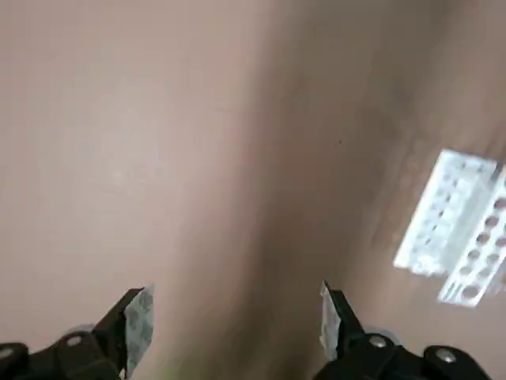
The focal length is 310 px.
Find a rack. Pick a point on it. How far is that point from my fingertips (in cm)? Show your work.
Where the fingertips would meet: at (238, 294), depth ≈ 15.6 cm
Rack: at (458, 229), depth ≈ 48.8 cm
Forward = object depth - fingertip depth = 48.8 - 15.6 = 33.2 cm
Right of the fingertips ≈ 33.6 cm
Down from the fingertips ≈ 0.5 cm
Total distance = sqrt(forward^2 + right^2 + down^2) = sqrt(33.2^2 + 33.6^2 + 0.5^2) = 47.2 cm
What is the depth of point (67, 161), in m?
0.44
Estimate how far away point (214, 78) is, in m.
0.42
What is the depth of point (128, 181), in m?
0.46
